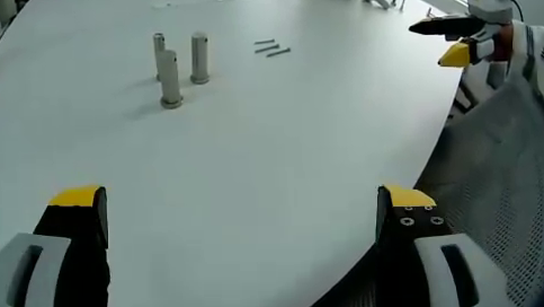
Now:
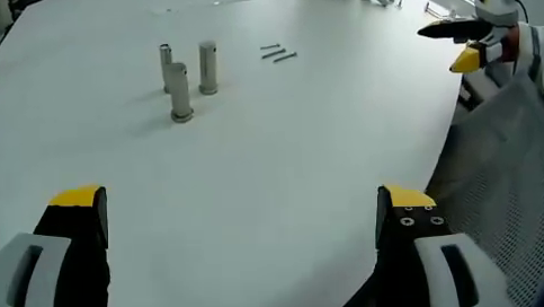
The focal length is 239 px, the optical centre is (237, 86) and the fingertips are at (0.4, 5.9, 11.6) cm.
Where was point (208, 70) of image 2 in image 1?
[200, 60]
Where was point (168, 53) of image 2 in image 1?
[161, 42]
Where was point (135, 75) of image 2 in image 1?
[131, 65]
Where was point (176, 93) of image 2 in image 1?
[166, 80]
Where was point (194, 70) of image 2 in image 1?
[186, 60]
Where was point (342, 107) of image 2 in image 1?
[335, 103]
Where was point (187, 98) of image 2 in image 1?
[177, 85]
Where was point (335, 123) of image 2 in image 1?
[325, 117]
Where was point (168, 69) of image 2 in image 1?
[160, 57]
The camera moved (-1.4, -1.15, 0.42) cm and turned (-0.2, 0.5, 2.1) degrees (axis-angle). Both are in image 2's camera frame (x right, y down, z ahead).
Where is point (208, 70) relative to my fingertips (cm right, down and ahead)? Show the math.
In image 1: (200, 60)
Lens distortion: too large to triangulate
Depth ≈ 28.0 cm
Right of the camera = (x - centre x) * depth / focal length = (208 - 237) * 28.0 / 239 = -3.4 cm
Down from the camera = (y - centre y) * depth / focal length = (70 - 86) * 28.0 / 239 = -1.9 cm
From the fingertips = (right, down, depth) - fingertips = (-3.4, -1.9, 28.0) - (0.4, 5.9, 11.6) = (-3.8, -7.8, 16.4) cm
Between the fingers? no
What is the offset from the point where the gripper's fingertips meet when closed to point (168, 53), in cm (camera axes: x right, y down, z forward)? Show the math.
In image 1: (161, 42)
Lens distortion: too large to triangulate
Depth ≈ 26.6 cm
Right of the camera ≈ -7.9 cm
Down from the camera ≈ -3.7 cm
From the fingertips = (right, down, depth) - fingertips = (-7.9, -3.7, 26.6) - (0.4, 5.9, 11.6) = (-8.3, -9.6, 15.0) cm
Between the fingers? no
